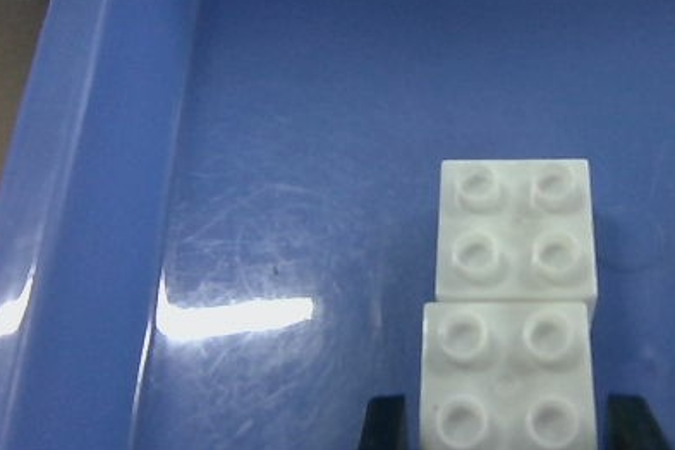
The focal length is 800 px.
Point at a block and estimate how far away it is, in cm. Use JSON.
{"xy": [505, 366], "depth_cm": 15.0}
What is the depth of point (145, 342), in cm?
17.9
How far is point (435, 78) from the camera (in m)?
0.213
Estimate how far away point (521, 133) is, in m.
0.201
